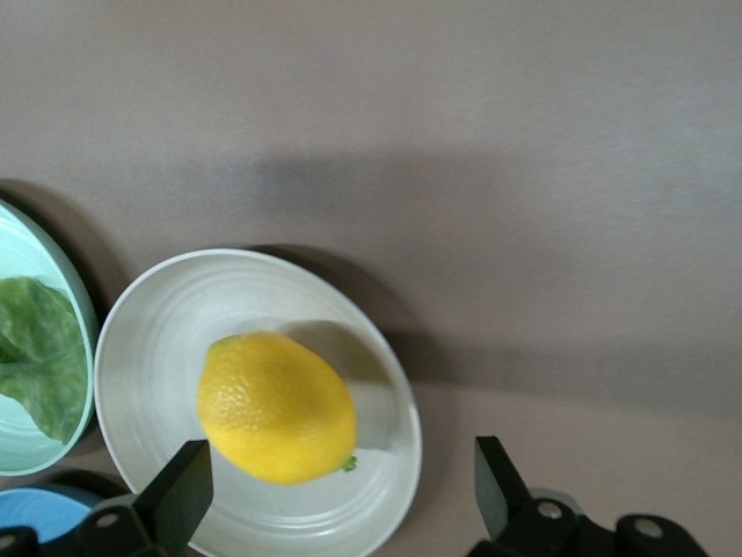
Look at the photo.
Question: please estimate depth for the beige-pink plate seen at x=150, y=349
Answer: roughly 26.5 cm

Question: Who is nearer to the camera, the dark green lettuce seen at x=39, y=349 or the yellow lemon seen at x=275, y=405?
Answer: the yellow lemon

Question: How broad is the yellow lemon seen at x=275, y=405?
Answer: roughly 6.7 cm

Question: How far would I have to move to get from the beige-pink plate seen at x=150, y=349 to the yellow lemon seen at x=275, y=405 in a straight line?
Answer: roughly 11.5 cm

